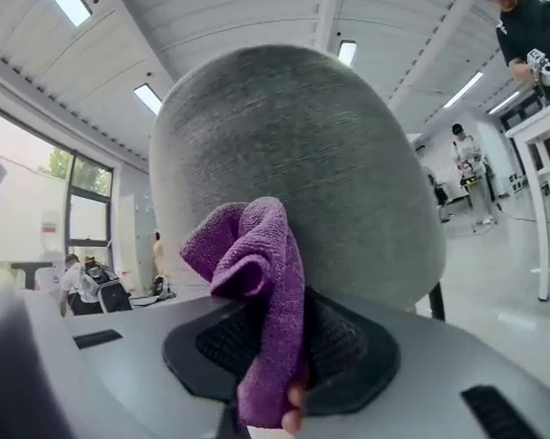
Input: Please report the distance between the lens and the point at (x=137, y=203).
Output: approx. 9.2 ft
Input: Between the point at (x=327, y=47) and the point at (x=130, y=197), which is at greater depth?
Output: the point at (x=130, y=197)
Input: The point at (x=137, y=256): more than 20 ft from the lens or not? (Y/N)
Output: N
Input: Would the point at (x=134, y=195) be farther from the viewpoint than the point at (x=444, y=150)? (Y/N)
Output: N
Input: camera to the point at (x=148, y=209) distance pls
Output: approx. 10.2 ft
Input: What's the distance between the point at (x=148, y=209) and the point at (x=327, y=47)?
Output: approx. 13.8 ft
